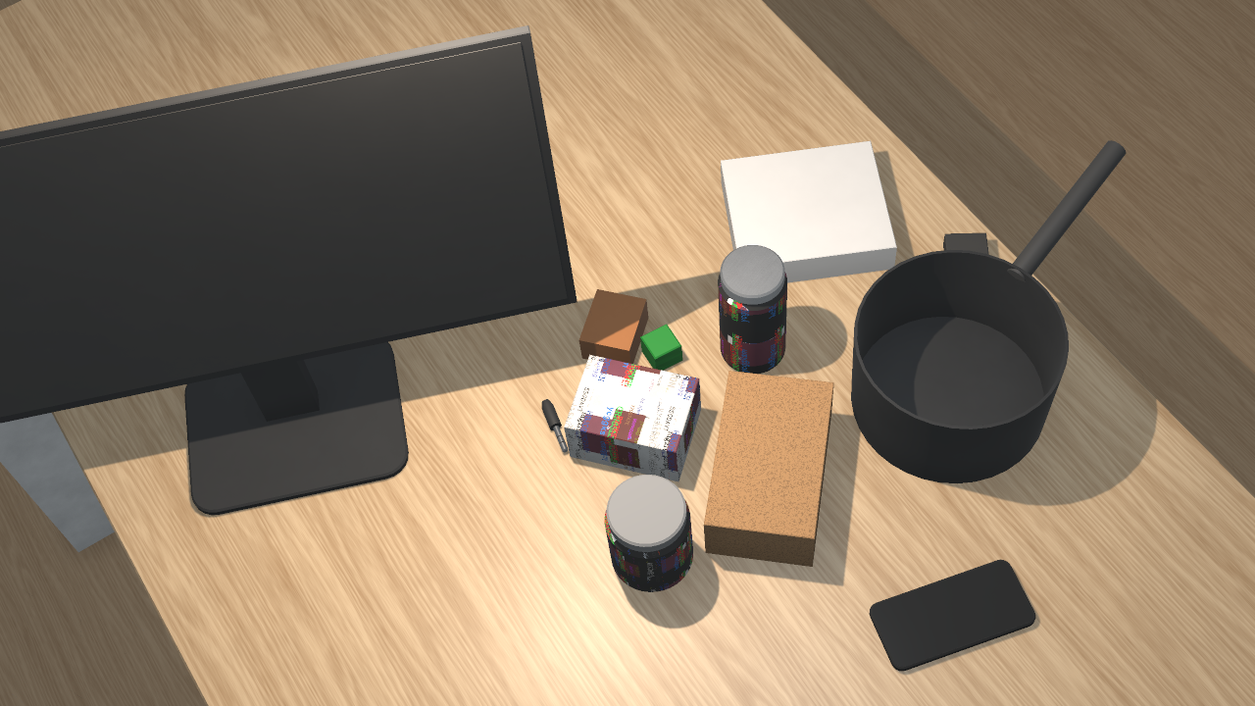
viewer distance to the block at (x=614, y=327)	1.6 m
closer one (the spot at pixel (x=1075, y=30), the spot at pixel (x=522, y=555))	the spot at pixel (x=522, y=555)
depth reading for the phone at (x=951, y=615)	1.5 m
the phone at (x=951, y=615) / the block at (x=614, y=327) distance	0.4 m
